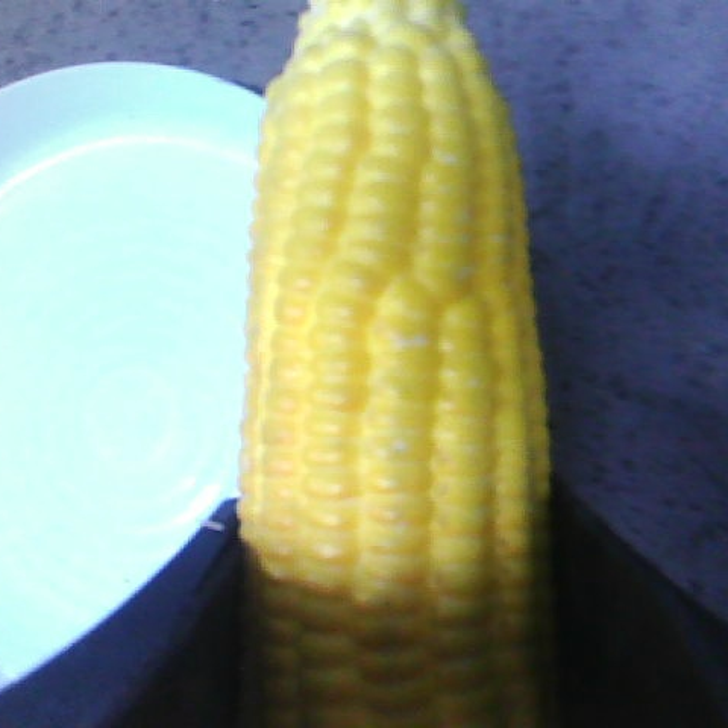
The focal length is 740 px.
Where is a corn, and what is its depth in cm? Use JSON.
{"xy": [390, 381], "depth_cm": 9.7}
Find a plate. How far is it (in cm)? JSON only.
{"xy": [58, 366], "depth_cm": 21.2}
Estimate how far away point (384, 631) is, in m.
0.093
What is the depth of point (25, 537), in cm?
20.9
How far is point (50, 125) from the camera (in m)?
0.206
